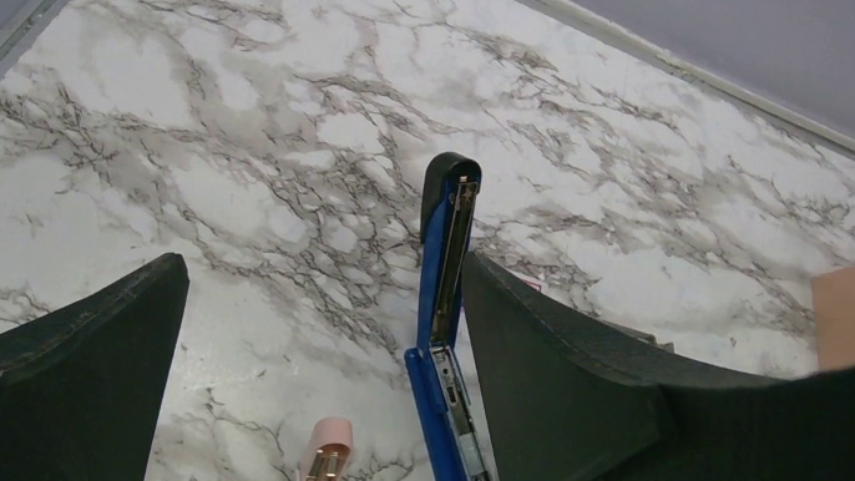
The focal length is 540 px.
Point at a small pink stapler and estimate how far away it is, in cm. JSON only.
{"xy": [323, 464], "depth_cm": 30.4}
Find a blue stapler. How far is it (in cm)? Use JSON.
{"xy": [451, 175], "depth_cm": 31.3}
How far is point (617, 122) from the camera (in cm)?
54.7
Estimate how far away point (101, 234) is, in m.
0.380
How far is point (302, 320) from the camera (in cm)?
38.8
